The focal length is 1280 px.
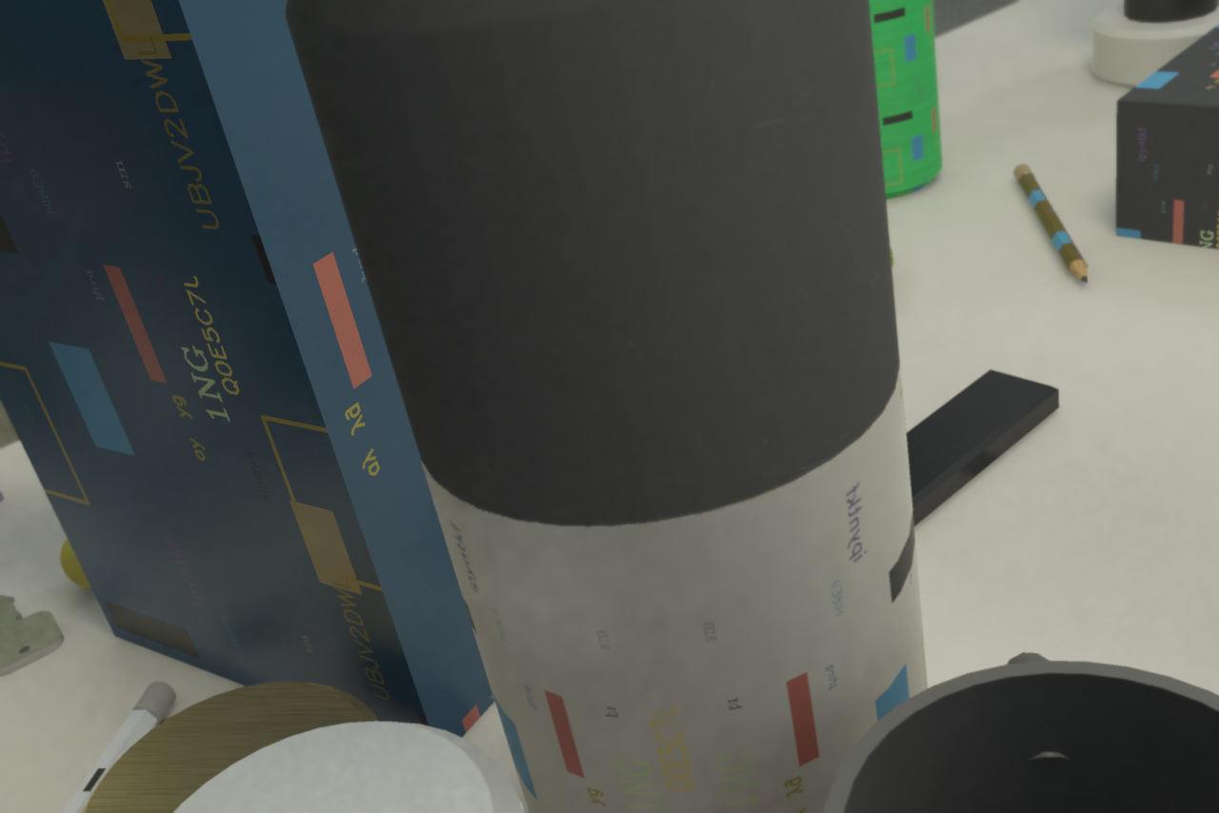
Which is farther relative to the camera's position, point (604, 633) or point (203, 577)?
point (203, 577)

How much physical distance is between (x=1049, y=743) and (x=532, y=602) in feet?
0.30

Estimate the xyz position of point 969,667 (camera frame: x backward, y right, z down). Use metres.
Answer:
(-0.374, 0.105, 0.076)

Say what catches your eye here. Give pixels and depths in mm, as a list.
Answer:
- pencil (1051, 222): 606 mm

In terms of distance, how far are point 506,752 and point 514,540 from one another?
0.632ft

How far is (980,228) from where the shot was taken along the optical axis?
2.082 feet

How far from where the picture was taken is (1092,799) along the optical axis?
0.22 meters

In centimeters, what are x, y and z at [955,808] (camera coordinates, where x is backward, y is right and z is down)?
(-22.2, 6.0, 7.0)

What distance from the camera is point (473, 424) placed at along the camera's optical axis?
196mm

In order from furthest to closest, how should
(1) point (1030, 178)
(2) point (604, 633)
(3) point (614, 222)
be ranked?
(1) point (1030, 178), (2) point (604, 633), (3) point (614, 222)

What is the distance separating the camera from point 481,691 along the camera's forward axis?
39.2cm

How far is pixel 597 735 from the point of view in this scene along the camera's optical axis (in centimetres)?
22.2

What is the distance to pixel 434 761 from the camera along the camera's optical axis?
8.12 inches

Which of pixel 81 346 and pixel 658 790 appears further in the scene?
pixel 81 346

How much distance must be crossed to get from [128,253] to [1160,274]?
0.43 metres

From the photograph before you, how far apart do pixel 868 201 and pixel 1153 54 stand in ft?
2.10

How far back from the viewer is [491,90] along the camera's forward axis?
0.536 ft

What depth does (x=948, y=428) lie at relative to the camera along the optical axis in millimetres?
463
